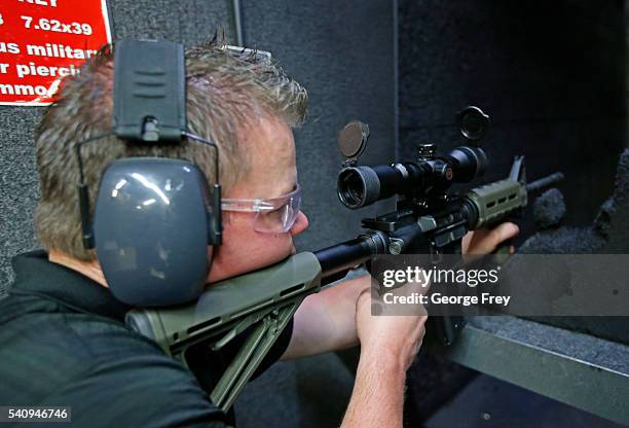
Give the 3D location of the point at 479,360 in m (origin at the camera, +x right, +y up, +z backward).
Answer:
(0.35, -0.31, -0.90)

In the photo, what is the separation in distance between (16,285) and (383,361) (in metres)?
0.50

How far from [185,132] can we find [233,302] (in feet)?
0.72

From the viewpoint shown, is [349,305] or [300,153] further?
[300,153]

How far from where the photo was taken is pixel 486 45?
1366 millimetres

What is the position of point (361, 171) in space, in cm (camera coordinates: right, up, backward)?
(7, 7, -65)

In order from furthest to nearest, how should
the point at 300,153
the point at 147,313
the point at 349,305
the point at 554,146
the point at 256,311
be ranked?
the point at 554,146 → the point at 300,153 → the point at 349,305 → the point at 256,311 → the point at 147,313

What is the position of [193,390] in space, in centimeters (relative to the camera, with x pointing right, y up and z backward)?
(-12, -18, -43)

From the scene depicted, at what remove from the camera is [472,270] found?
959 millimetres

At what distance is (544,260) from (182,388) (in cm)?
78

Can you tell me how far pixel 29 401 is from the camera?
40cm

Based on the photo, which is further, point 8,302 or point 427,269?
point 427,269

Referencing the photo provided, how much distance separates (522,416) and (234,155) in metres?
1.34

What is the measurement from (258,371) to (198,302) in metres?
0.28

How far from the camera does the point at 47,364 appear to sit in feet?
1.33

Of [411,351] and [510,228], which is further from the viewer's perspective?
[510,228]

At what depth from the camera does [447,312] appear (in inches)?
34.4

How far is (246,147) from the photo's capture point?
0.51 m

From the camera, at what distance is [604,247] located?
2.67 ft

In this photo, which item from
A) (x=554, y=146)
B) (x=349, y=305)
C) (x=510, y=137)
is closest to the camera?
(x=349, y=305)

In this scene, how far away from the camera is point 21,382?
404 mm

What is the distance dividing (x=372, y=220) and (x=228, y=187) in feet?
1.02

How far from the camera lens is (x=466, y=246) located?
0.96 metres
